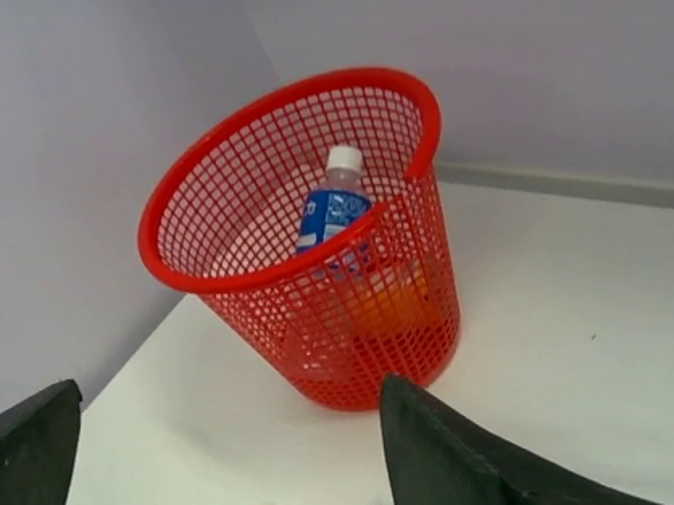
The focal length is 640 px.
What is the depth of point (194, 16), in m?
0.753
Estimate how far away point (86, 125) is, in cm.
69.8
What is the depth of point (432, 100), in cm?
44.3
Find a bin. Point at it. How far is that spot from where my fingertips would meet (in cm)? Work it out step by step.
Where the fingertips would meet: pixel (229, 394), depth ≈ 14.9 cm
Bin: pixel (361, 341), depth ≈ 47.9 cm
Ahead = object depth - fingertip depth = 47.9 - 14.9 = 33.0 cm
Right of the fingertips ≈ 8.8 cm
Down from the fingertips ≈ 0.3 cm
Distance = √(ahead² + right² + down²) = √(33.0² + 8.8² + 0.3²) = 34.2 cm
